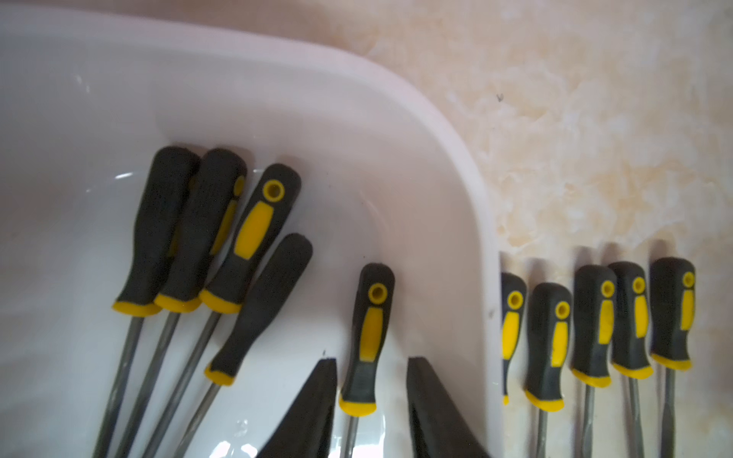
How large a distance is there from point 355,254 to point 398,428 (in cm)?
8.5

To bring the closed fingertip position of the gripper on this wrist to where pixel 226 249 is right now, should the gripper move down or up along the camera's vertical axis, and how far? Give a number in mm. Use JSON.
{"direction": "up", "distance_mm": 41}

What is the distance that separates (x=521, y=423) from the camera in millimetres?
144

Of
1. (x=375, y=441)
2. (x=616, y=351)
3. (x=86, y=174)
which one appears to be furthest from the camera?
(x=616, y=351)

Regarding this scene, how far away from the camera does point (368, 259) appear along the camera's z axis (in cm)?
12.9

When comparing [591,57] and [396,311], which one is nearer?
[396,311]

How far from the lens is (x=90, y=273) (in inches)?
4.18

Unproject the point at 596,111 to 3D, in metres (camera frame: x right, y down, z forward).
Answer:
(0.142, -0.068, 0.161)

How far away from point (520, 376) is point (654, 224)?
13.0 centimetres

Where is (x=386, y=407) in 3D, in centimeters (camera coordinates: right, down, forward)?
(0.8, 8.5, 12.9)

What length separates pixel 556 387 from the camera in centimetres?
13.6

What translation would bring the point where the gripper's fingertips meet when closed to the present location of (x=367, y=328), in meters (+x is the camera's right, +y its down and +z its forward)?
(-0.002, -0.010, 0.013)

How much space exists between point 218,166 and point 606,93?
0.739ft

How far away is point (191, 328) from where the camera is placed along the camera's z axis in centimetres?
11.3

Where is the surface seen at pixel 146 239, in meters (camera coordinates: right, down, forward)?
(-0.083, 0.005, 0.096)

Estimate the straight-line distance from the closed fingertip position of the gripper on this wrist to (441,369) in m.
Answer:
0.026

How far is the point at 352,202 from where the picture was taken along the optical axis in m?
0.127

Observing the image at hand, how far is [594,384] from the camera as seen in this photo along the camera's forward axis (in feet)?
0.463

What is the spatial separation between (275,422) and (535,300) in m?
0.144

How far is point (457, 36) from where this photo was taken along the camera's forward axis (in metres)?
0.144

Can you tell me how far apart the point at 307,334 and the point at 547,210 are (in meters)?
0.148

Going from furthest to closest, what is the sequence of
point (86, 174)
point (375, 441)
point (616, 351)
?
point (616, 351), point (375, 441), point (86, 174)

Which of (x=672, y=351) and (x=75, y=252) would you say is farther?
(x=672, y=351)

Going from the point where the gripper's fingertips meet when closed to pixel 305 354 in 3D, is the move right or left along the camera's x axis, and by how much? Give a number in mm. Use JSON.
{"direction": "left", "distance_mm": 31}

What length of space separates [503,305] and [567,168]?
91mm

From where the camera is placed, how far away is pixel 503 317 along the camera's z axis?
0.420ft

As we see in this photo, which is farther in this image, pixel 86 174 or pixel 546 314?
pixel 546 314
